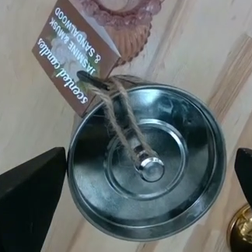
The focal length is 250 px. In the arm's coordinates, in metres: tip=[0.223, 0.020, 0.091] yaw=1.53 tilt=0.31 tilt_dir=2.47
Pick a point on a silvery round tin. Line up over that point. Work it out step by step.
Silvery round tin: at (147, 163)
Going straight down, the gripper lands at: (153, 158)
Offset right in the image ≈ -0.005 m
Offset up in the image ≈ 0.002 m
Image right, in the arm's axes = (cos(yaw), sin(yaw)) = (cos(1.53), sin(1.53)) = (0.041, 0.999)
Image up, in the arm's axes = (-sin(yaw), cos(yaw)) = (-0.999, 0.041)
Move = offset right × image right + offset up × image up = -0.005 × (0.041, 0.999) + 0.002 × (-0.999, 0.041) = (-0.002, -0.005) m
New position = tip + move = (0.223, 0.020) + (-0.002, -0.005) = (0.221, 0.015) m
Length of the move = √((-0.002)² + (-0.005)²) = 0.005 m
Lined up to begin with (within 0.02 m)? 0.005 < 0.02, so yes
